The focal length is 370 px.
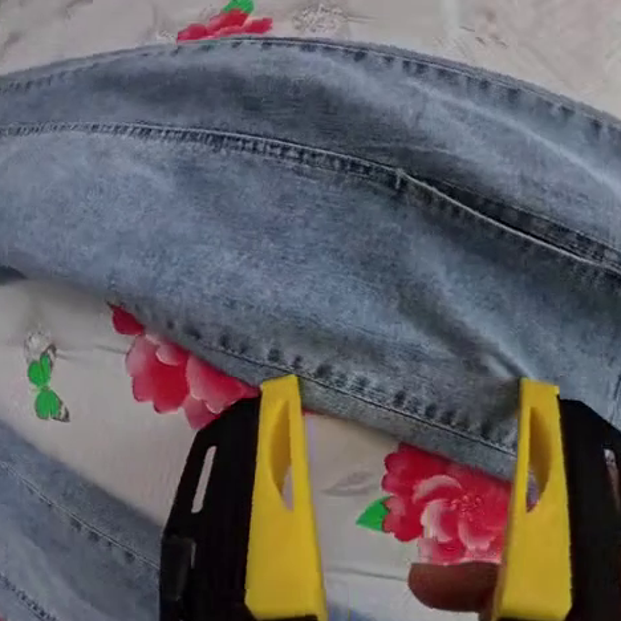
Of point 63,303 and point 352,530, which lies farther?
point 63,303

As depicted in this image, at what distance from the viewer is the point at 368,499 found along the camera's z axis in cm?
22.0

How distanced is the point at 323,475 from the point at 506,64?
35.3 cm

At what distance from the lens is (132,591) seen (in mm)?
251

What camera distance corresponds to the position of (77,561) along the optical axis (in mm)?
267

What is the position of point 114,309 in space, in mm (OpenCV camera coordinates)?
(-159, -6, 289)

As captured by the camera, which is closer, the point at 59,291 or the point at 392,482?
the point at 392,482

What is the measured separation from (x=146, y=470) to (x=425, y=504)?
0.691 feet

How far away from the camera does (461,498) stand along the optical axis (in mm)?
206

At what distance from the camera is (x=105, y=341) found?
0.942 feet

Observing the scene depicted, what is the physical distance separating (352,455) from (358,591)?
4.00 inches

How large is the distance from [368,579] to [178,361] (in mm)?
206

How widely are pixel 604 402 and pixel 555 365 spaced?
4.6 centimetres

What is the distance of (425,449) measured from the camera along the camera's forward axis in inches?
8.40

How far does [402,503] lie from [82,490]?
0.272m

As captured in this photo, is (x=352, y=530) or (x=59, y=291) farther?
(x=59, y=291)

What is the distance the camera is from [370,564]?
0.694 ft

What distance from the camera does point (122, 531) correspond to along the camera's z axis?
26.0 cm

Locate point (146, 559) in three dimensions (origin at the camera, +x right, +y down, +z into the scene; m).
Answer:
(-0.146, 0.193, 0.252)

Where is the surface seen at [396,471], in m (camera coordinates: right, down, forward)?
(0.053, 0.103, 0.219)

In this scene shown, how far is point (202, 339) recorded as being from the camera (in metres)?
0.241
